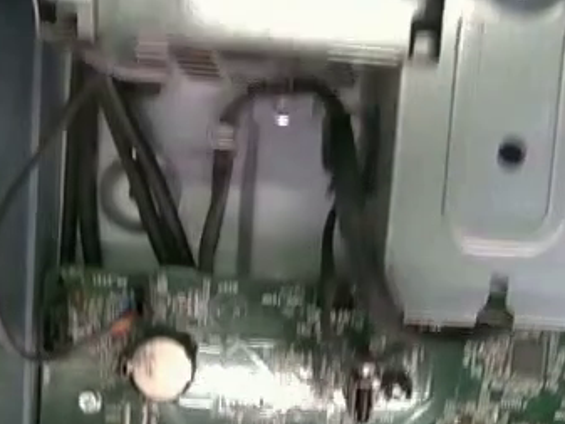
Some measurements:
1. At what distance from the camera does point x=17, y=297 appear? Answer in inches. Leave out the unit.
8.0
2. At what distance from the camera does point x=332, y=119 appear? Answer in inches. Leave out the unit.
6.2
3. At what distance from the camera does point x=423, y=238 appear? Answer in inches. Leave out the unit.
5.4
